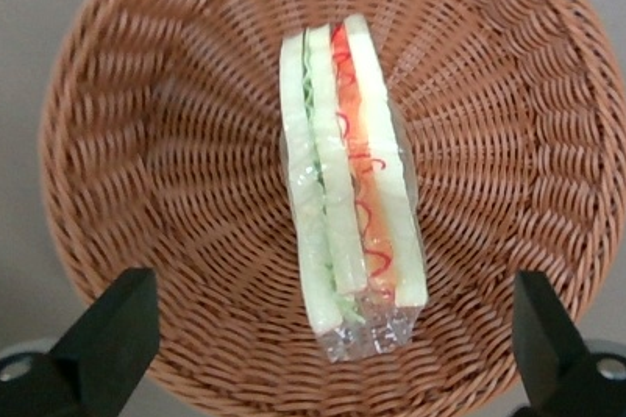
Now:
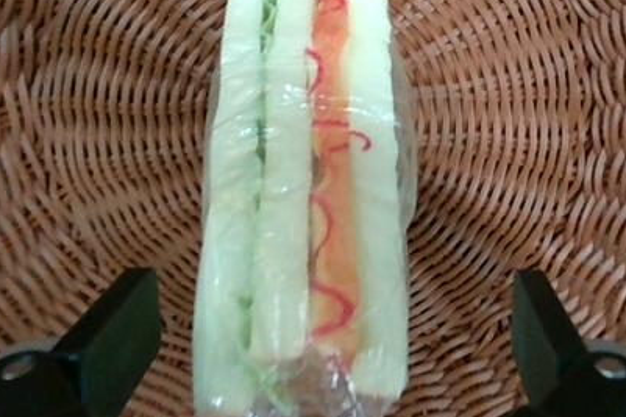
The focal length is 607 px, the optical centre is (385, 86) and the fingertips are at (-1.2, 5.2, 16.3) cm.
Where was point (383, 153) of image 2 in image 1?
[394, 169]
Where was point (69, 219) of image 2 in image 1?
[183, 251]
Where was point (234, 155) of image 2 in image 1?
[306, 184]
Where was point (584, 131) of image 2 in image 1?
[532, 133]
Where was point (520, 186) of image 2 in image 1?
[494, 178]
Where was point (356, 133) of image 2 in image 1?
[376, 159]
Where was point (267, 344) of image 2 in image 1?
[345, 284]
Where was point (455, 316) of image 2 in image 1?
[464, 278]
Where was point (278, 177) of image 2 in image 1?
[334, 192]
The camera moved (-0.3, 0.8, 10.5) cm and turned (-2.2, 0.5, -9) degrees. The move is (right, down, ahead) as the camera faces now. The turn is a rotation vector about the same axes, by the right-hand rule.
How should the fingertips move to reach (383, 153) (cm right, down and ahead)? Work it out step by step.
Match in image 1: (394, 169)
Lens distortion: small
Corrected for the turn = (394, 169) rotated by (2.2, -0.5, 9) degrees = (377, 145)
Disparity in y = 145 − 153 = -8 px, too small to triangulate
Estimated depth ≈ 15.3 cm
Right of the camera = (x − centre x) × depth ÷ focal length = (383 − 385) × 15.3 ÷ 607 = -0.1 cm
Down from the camera = (y − centre y) × depth ÷ focal length = (153 − 86) × 15.3 ÷ 607 = 1.7 cm
Offset = (right, down, depth) − fingertips = (-0.1, 1.7, 15.3) − (-1.2, 5.2, 16.3) = (1.1, -3.5, -1.0) cm
Between the fingers? no
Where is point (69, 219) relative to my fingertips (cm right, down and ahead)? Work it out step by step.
Match in image 1: (183, 251)
Lens distortion: small
Corrected for the turn = (183, 251) rotated by (2.2, -0.5, 9) degrees = (157, 193)
Disparity in x = 157 − 69 = 88 px
Pixels from centre = 157 − 385 = -228 px
Depth = (focal length × move right − pixels from centre × move ahead) ÷ disparity = (607 × (-0.3) − (-228) × 10.5) ÷ 88 = (-182.1 − (-2394)) ÷ 88 = 2211.9 ÷ 88 = 25.1 cm
Right of the camera = (x − centre x) × depth ÷ focal length = (69 − 385) × 25.1 ÷ 607 = -13.1 cm
Down from the camera = (y − centre y) × depth ÷ focal length = (219 − 86) × 25.1 ÷ 607 = 5.5 cm
Offset = (right, down, depth) − fingertips = (-13.1, 5.5, 25.1) − (-1.2, 5.2, 16.3) = (-11.9, 0.3, 8.8) cm
Between the fingers? no
